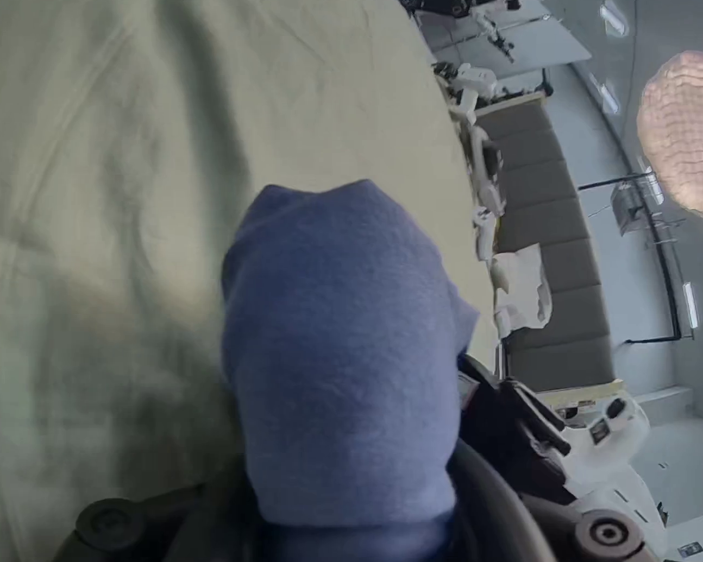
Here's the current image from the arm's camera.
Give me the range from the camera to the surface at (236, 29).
about 11.0 cm
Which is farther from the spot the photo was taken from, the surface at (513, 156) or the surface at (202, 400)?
the surface at (513, 156)
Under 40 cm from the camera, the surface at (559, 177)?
no
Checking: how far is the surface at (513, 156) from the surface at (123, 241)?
about 124.0 cm
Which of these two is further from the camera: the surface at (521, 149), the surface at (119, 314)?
the surface at (521, 149)
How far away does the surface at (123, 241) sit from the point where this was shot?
about 6.8 cm
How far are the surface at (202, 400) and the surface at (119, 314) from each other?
about 3.5 cm
